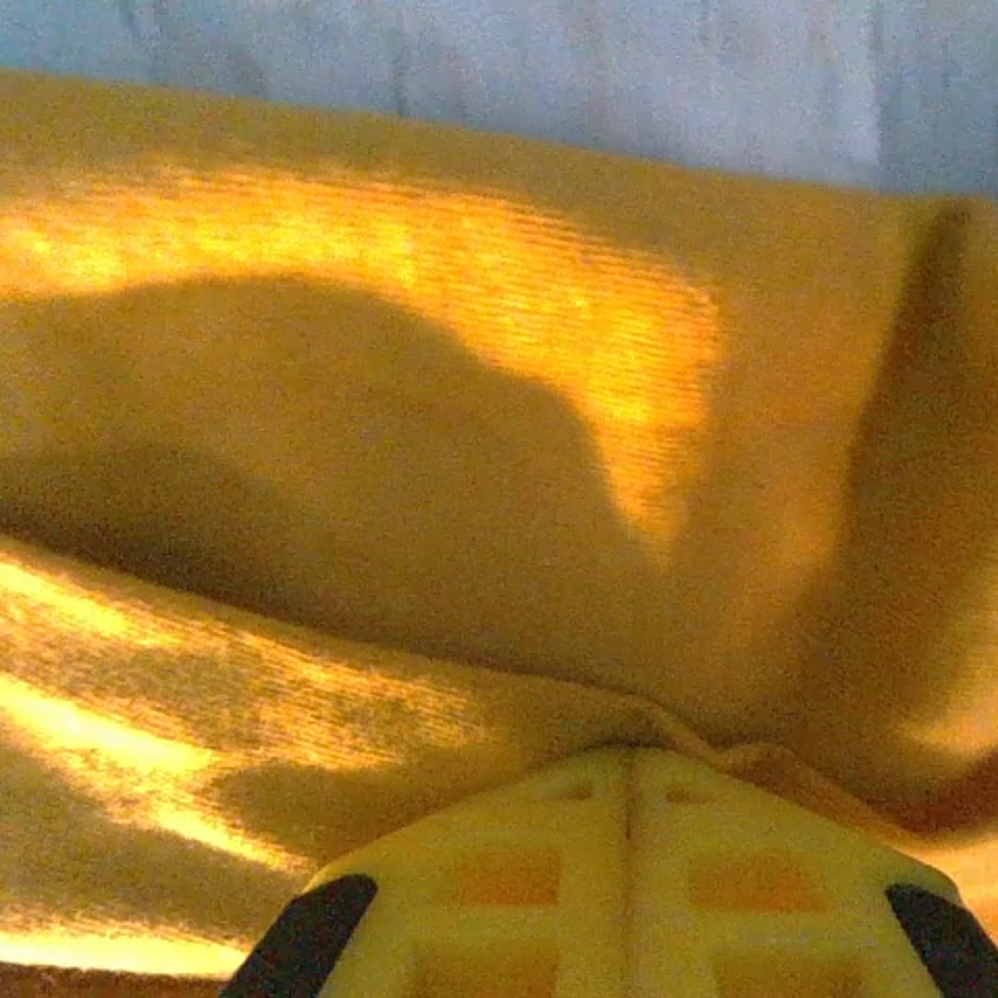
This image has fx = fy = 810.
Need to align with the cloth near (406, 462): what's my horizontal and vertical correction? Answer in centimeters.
2.2 centimetres left, then 4.0 centimetres up
